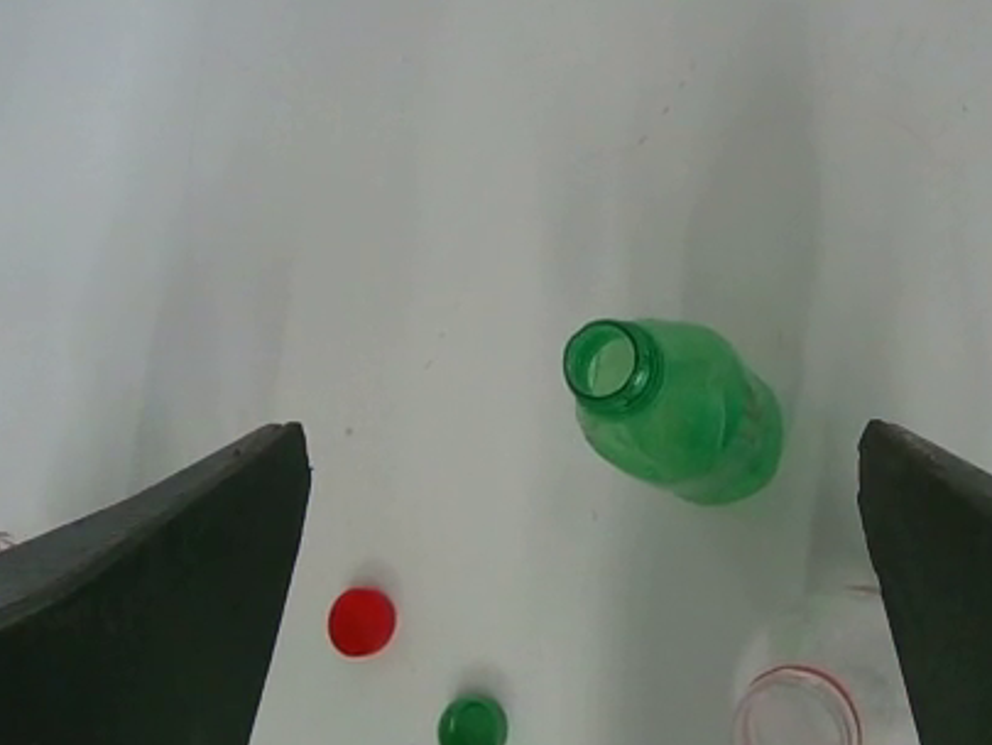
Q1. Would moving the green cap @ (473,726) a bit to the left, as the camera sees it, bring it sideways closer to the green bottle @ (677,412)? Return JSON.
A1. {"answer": "no"}

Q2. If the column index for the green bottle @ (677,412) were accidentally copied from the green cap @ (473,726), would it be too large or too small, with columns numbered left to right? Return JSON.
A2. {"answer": "too small"}

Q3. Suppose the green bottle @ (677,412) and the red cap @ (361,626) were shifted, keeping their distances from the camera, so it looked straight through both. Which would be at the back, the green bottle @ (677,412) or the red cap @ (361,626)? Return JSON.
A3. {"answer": "the red cap"}

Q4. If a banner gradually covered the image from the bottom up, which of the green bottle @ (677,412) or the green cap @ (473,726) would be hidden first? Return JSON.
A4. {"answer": "the green cap"}

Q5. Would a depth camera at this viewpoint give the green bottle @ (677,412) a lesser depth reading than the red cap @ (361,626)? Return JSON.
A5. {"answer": "yes"}

